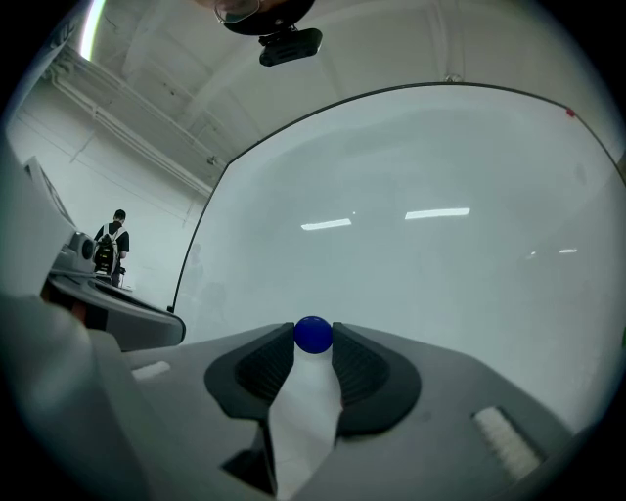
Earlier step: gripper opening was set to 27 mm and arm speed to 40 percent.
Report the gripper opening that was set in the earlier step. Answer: The gripper opening was set to 27 mm.
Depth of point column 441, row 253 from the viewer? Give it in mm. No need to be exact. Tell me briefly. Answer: 97 millimetres.
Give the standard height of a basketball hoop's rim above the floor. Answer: 10 feet (about 3.05 m)
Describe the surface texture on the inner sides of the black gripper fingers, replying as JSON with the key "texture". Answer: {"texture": "ridged"}
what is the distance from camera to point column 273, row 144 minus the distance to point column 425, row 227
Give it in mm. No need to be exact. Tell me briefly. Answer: Just about 222 millimetres.
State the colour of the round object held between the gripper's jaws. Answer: The round object between the jaws is blue.
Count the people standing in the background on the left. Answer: There is one person standing in the background on the left.
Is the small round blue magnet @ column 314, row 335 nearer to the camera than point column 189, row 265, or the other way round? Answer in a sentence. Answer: The small round blue magnet @ column 314, row 335 sits closer.
